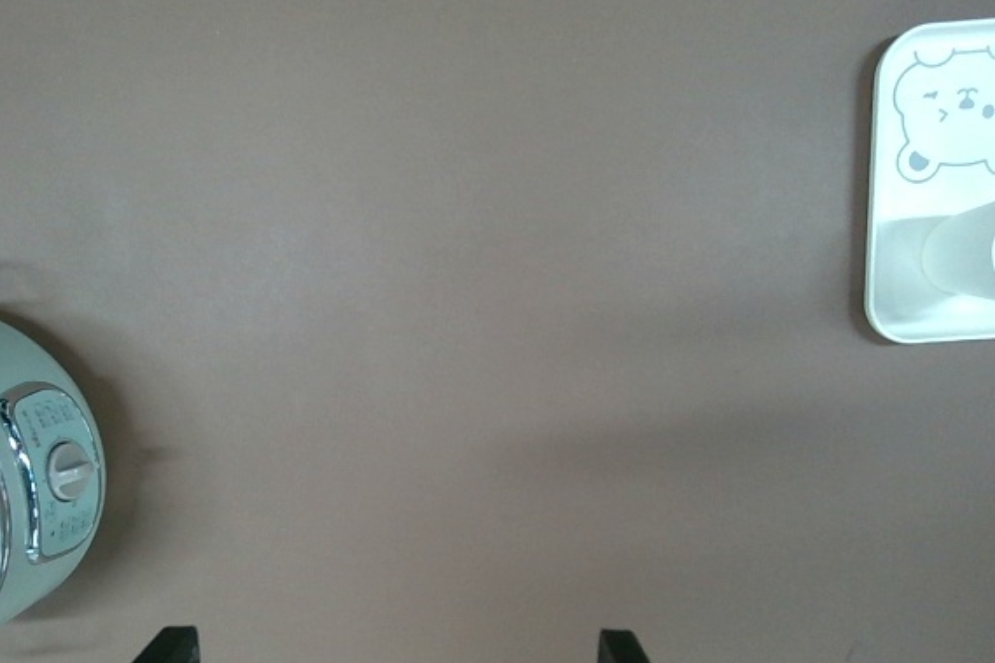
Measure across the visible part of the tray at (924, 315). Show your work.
Physical span ≈ 22.2 cm
Edge pixels: (929, 25), (929, 341)
Span in the image = 341 − 25 = 316 px
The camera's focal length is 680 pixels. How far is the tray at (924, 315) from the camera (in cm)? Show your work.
Depth = focal length × physical span ÷ span in the image = 680 × 22.2 ÷ 316 = 47.8 cm
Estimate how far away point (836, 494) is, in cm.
53.4
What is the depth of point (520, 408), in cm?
53.0
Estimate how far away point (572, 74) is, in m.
0.489
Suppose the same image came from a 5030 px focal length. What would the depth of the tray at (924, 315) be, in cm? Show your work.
Depth = focal length × physical span ÷ span in the image = 5030 × 22.2 ÷ 316 = 353.4 cm
